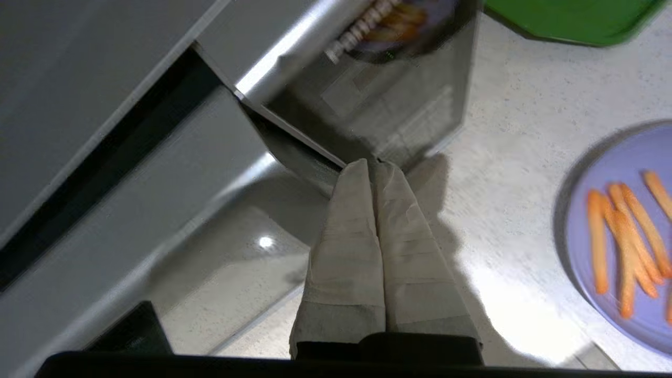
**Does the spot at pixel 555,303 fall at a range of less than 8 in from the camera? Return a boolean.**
false

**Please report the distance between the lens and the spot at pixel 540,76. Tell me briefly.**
Maybe 13.4 in.

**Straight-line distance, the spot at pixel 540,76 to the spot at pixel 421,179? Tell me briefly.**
The distance is about 6.2 in.

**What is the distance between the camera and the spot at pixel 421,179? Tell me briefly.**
The spot at pixel 421,179 sits about 14.4 in away.

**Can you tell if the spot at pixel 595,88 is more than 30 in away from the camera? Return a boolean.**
false

